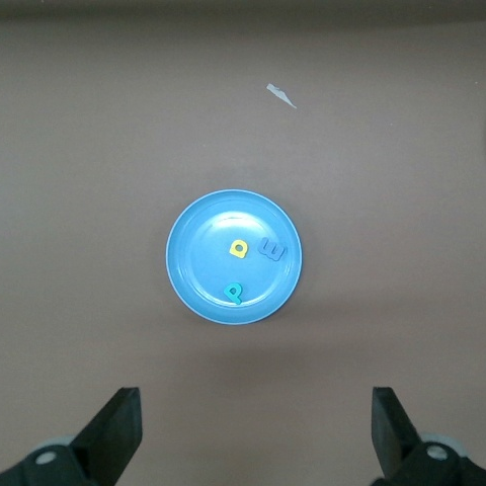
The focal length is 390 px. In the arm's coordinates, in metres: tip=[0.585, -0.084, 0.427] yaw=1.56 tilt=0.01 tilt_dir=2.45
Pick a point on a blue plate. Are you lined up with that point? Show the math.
Blue plate: pixel (204, 273)
Spot straight below the gripper: (274, 266)
Offset right in the image: about -0.106 m
Offset up in the image: about -0.009 m
Image right, in the arm's axes = (cos(yaw), sin(yaw)) = (cos(1.56), sin(1.56)) = (0.011, 1.000)
Image up, in the arm's axes = (-sin(yaw), cos(yaw)) = (-1.000, 0.011)
Move = offset right * image right + offset up * image up = -0.106 * (0.011, 1.000) + (-0.009) * (-1.000, 0.011) = (0.008, -0.106) m
Target = tip + move = (0.585, -0.084) + (0.008, -0.106) = (0.593, -0.190) m
Distance to move = sqrt(0.008^2 + (-0.106)^2) = 0.106 m
Lined up (within 0.02 m)? 0.106 >= 0.02, so no
